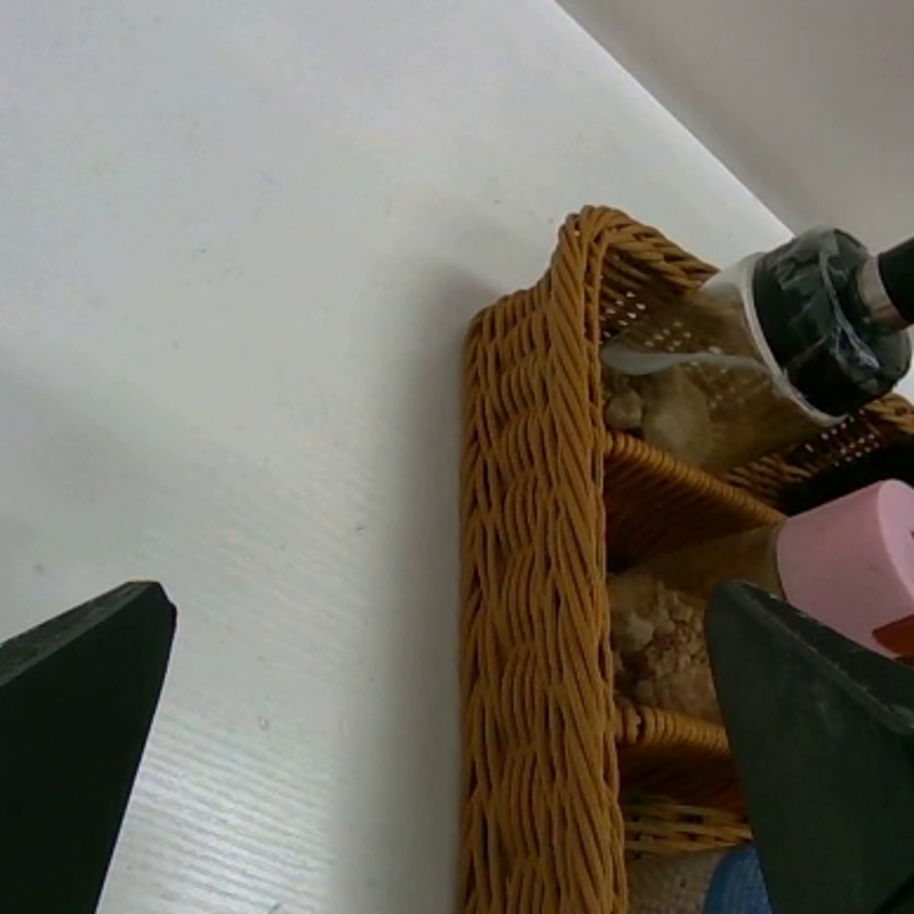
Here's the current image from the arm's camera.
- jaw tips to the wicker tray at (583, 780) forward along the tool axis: 0.6 cm
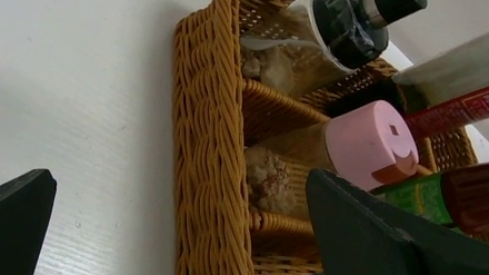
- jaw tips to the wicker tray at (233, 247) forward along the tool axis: 1.0 cm
